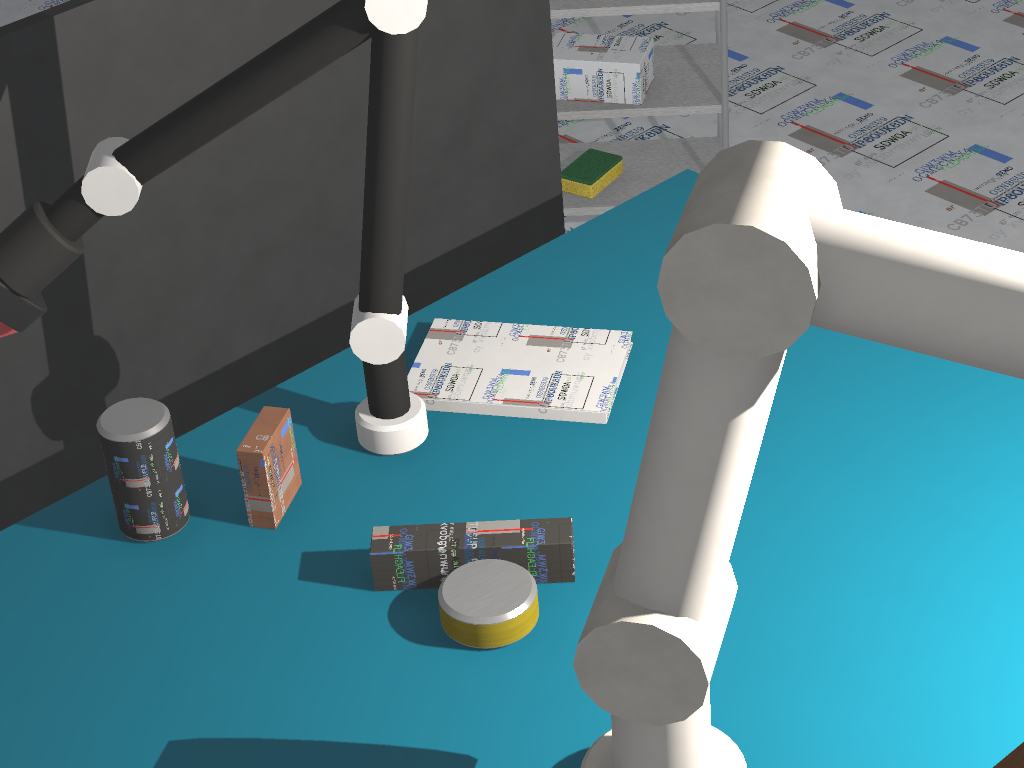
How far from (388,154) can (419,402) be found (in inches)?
11.25

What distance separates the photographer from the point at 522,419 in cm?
204.9

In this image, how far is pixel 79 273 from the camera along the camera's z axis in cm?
220.5

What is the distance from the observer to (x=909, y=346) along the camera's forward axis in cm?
128.4

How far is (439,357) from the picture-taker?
2.124 metres

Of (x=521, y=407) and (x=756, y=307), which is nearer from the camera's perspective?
(x=756, y=307)

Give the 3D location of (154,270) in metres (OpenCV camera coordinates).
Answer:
(-0.388, -0.123, 2.272)

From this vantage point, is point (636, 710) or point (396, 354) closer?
point (636, 710)

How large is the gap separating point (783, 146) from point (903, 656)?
57.8 cm

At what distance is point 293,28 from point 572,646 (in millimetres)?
838

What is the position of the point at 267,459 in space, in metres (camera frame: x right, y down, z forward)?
(-0.221, 0.068, 1.896)

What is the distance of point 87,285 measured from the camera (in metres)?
2.219

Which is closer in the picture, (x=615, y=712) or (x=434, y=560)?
(x=615, y=712)

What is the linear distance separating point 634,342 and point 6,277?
63.2 cm

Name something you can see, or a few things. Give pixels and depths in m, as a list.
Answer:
- can (143, 469): 1.880 m

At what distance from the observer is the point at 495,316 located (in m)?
2.206

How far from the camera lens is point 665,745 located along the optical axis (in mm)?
1530

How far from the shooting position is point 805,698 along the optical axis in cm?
169.9
